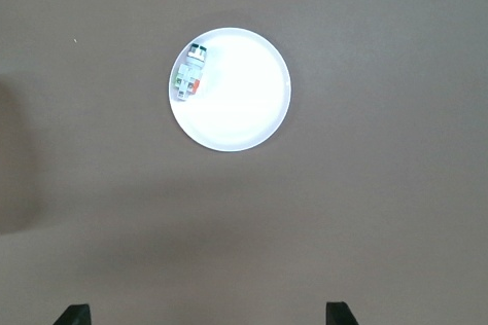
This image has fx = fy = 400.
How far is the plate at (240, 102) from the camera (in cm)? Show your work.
Real size ≈ 18.6 cm
Opposite edges: (230, 28), (230, 151)
Size in pixels = 151 - 28 = 123 px
Depth = focal length × real size / size in pixels = 400 × 18.6 / 123 = 60.5 cm
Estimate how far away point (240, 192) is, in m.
0.639
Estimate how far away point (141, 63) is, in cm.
61.7
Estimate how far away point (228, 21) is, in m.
0.603
